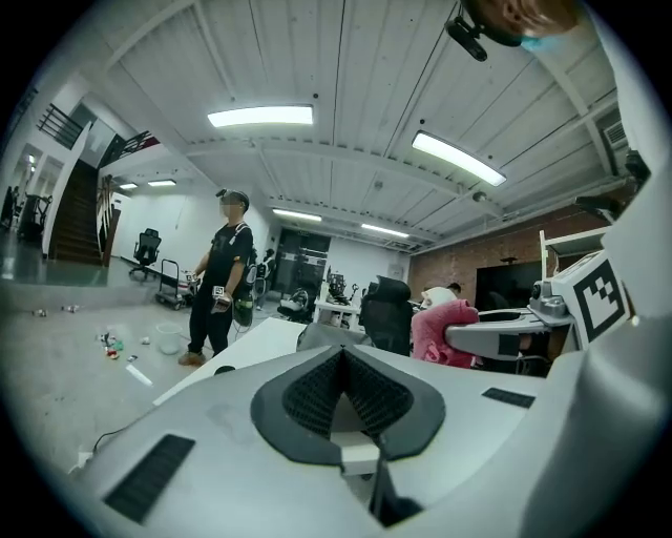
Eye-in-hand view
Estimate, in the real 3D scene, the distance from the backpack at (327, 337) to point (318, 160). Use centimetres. Approximately 265.8 centimetres
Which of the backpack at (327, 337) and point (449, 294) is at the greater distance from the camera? Point (449, 294)
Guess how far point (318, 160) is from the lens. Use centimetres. Approximately 228.6 centimetres
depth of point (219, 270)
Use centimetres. Approximately 106.0 centimetres
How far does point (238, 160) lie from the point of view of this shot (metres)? Approximately 2.321 metres
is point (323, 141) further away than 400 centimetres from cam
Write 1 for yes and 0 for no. 0
